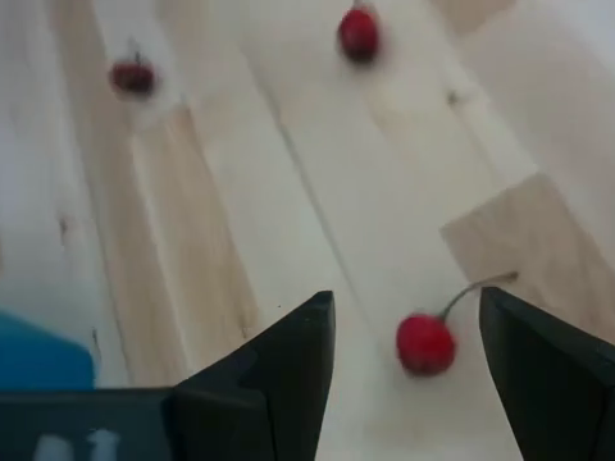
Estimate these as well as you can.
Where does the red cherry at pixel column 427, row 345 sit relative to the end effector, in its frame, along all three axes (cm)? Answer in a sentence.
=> The fingertips need to go 1.0 centimeters to the right, 2.8 centimeters down and 2.4 centimeters forward.
